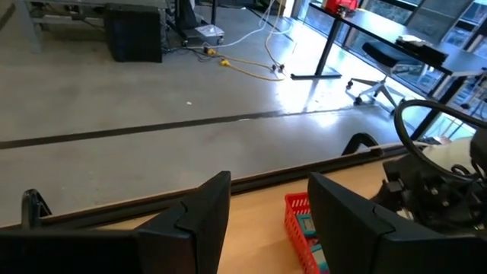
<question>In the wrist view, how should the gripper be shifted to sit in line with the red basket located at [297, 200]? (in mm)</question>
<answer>right: 71 mm, then down: 169 mm</answer>
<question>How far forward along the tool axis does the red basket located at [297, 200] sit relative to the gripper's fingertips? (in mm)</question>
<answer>239 mm</answer>
